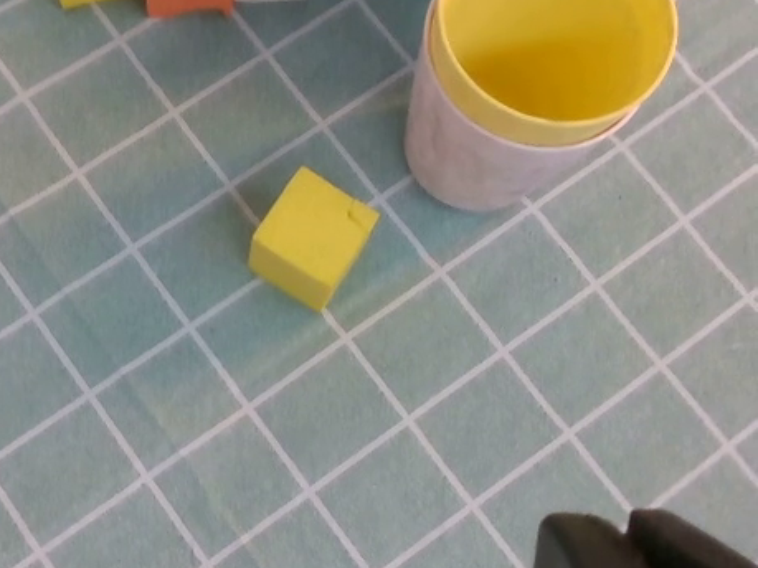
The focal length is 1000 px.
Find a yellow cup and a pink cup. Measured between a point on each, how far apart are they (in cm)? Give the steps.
Yellow cup: at (552, 33), depth ≈ 37.4 cm
Pink cup: at (476, 172), depth ≈ 36.3 cm
Difference across the image ≈ 6.1 cm
Depth difference = 37.4 - 36.3 = 1.1 cm
Total distance = √(difference across the image² + depth difference²) = √(6.1² + 1.1²) = 6.2 cm
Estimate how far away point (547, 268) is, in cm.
41.1
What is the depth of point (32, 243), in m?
0.41
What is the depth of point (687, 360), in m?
0.40
